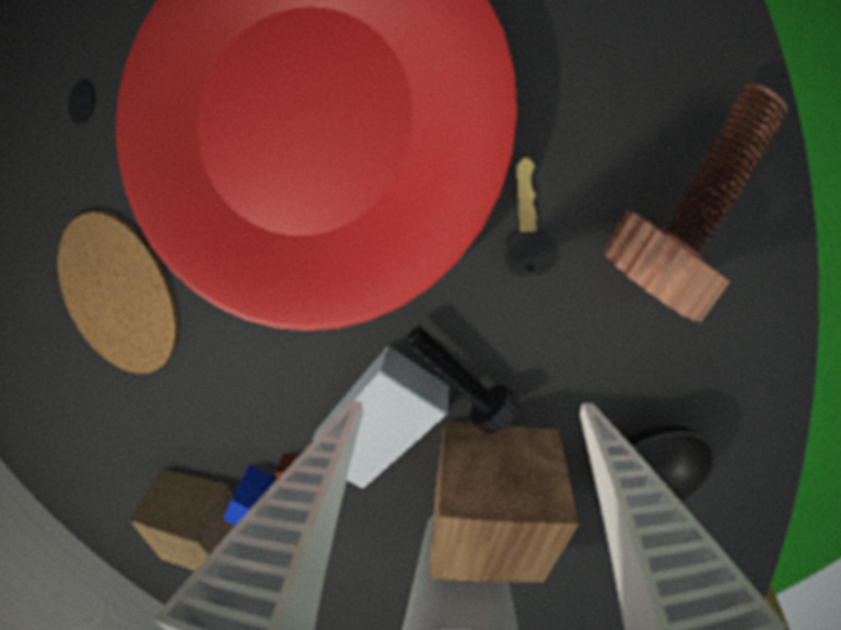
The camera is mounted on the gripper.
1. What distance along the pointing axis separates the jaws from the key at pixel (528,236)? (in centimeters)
About 6.1 cm along the axis.
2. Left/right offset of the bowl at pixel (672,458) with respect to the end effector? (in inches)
About 4.9 in right.
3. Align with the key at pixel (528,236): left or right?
Pretty sure it's right.
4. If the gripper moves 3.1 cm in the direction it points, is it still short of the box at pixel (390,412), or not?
Yes.
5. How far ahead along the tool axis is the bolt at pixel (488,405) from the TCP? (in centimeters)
Looks like 4.9 cm.
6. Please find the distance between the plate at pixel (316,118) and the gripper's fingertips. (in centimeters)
The fingertips are 12.2 cm from the plate at pixel (316,118).
